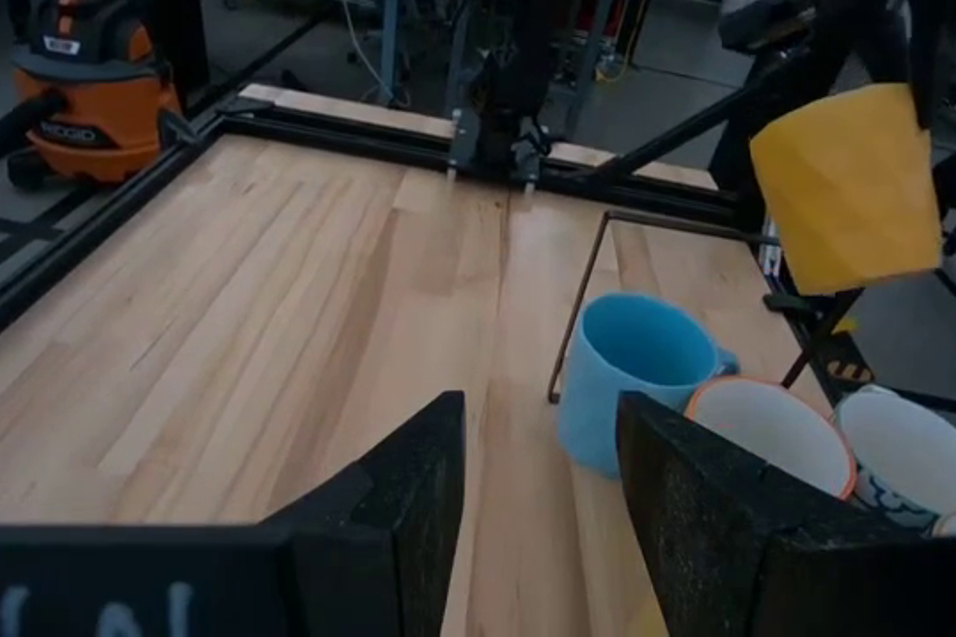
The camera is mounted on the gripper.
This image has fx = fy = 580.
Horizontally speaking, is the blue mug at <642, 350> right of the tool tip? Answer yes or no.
yes

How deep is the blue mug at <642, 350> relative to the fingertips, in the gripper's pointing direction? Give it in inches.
11.2

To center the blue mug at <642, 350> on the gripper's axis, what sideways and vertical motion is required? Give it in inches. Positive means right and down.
[3.6, 4.1]

